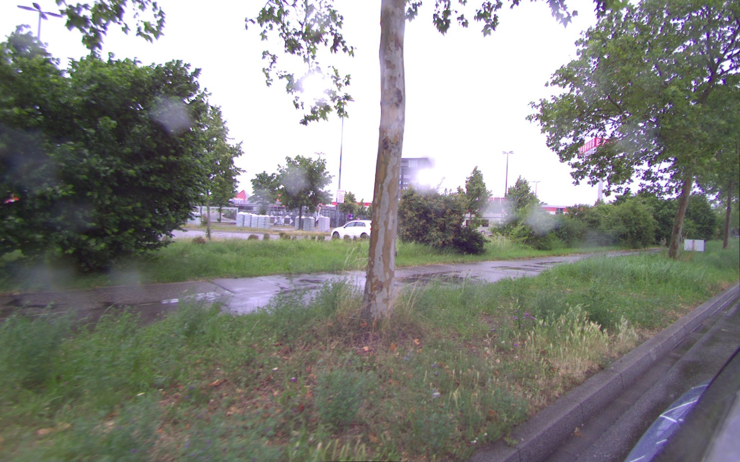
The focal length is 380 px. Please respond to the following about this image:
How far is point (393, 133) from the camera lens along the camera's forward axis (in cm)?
418

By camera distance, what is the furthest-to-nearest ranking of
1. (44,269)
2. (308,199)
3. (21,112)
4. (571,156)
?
(308,199)
(571,156)
(44,269)
(21,112)

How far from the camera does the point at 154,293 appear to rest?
7050 millimetres

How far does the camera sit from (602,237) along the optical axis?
95.0 ft

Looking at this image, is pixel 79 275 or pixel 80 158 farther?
pixel 79 275

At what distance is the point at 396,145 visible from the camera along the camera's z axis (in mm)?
4138

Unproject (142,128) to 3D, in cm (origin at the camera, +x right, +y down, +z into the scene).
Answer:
(-446, -188, 765)

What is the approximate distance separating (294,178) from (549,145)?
83.2 ft

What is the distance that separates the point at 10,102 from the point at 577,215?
30.5 metres

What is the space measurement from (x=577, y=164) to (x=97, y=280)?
58.2 ft

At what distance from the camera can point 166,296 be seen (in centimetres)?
685

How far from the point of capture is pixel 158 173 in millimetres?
8029

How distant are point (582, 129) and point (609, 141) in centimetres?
119

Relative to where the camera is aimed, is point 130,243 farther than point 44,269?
Yes

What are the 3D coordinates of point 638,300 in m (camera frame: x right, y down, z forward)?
(5.05, 1.31, 7.08)

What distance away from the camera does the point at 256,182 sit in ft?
183

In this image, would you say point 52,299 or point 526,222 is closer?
point 52,299

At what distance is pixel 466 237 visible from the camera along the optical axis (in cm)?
1733

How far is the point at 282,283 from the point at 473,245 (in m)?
11.5

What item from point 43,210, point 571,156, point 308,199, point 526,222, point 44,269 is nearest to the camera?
point 44,269

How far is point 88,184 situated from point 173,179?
1595 mm

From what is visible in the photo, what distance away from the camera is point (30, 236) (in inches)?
283

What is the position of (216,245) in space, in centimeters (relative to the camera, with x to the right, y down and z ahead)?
(-555, 67, 1429)
